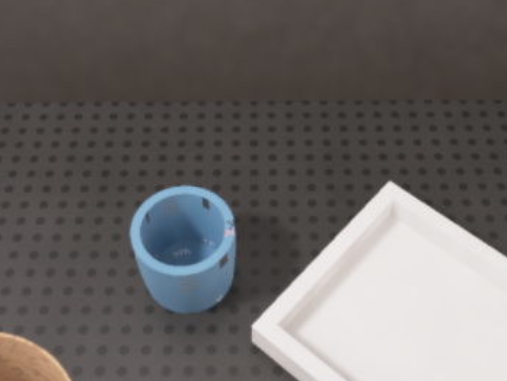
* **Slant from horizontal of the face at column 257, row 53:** 90°
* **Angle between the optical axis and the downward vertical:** 35°
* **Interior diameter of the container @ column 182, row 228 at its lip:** 0.039 metres
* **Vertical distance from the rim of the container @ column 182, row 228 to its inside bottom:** 0.039 metres
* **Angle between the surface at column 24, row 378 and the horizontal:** 86°
